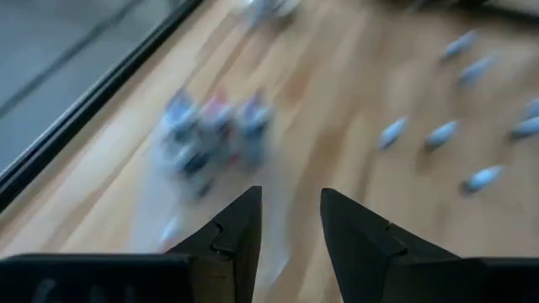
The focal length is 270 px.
Input: Distance from the jaw tips to the small white-capped bottle at [255, 113] along the approach axis? Answer in a sentence.
Output: The forward distance from the fingertips along the tool axis to the small white-capped bottle at [255, 113] is 20.1 cm.
